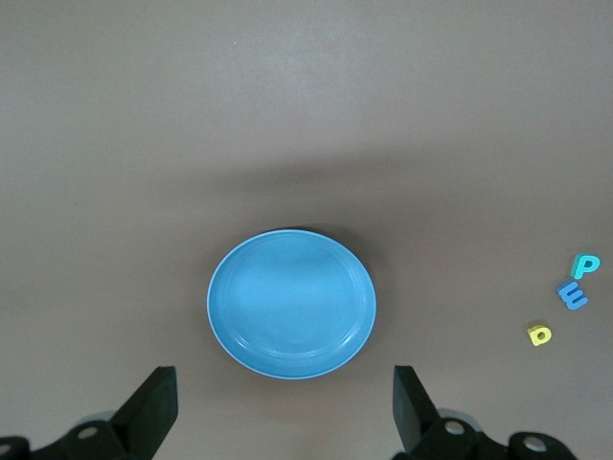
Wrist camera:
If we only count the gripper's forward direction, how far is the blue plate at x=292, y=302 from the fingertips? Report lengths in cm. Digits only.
28.6
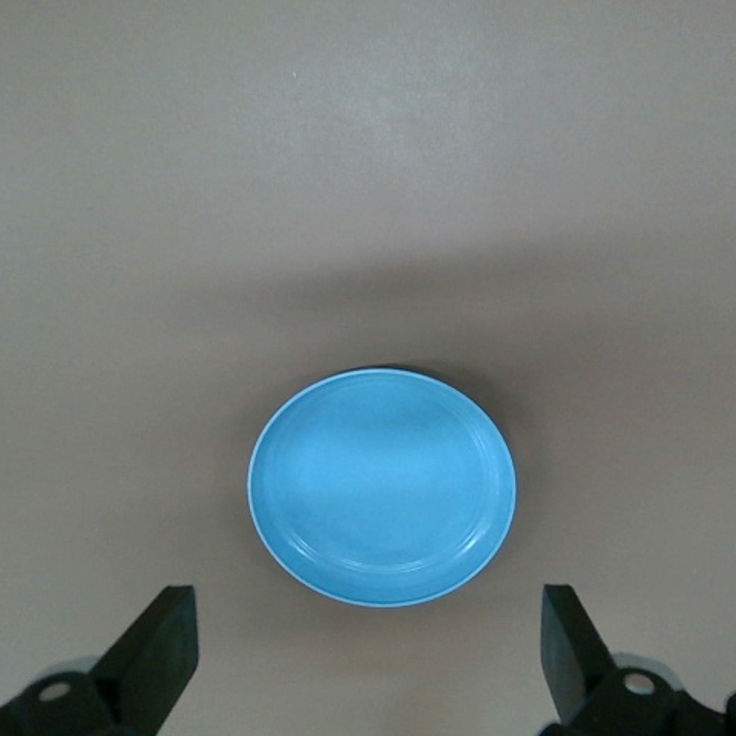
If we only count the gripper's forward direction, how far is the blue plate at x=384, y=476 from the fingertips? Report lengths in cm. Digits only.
28.8
